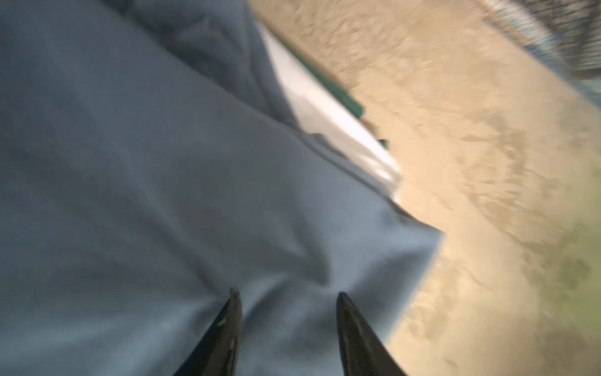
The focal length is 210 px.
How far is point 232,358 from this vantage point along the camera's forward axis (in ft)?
0.256

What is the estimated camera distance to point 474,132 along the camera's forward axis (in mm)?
210

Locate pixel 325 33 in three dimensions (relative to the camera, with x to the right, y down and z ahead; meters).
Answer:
(0.029, -0.112, 0.170)

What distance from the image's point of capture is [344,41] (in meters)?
0.174

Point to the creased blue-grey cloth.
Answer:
(130, 163)

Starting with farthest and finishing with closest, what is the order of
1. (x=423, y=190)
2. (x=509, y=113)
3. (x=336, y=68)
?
(x=509, y=113)
(x=423, y=190)
(x=336, y=68)

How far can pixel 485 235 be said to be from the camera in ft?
0.711

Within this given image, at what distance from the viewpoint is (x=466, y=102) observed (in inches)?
8.17

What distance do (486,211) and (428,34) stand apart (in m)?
0.174

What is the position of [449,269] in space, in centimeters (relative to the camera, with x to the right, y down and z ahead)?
(15.8, 8.1, 20.6)

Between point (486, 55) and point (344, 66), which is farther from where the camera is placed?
point (486, 55)

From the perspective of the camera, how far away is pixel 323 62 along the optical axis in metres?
0.169

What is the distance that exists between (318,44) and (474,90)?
0.169 metres

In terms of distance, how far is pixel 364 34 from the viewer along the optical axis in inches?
7.02

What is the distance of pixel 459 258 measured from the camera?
0.685 feet

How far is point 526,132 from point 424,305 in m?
0.208

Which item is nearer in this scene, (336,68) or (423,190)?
(336,68)

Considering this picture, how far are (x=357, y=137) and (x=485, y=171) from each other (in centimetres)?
15.5
